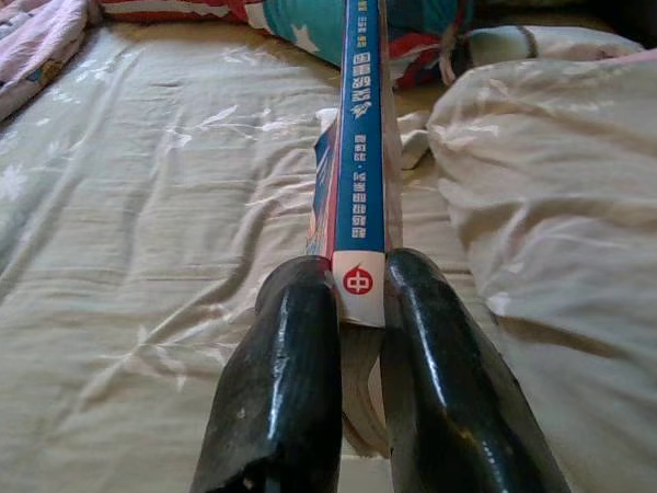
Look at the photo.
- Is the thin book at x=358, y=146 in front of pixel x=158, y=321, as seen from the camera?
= Yes
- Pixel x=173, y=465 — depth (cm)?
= 35.1
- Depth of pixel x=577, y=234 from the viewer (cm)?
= 34.6
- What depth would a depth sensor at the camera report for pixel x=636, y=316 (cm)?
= 28.6
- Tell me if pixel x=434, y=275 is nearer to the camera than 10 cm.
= Yes
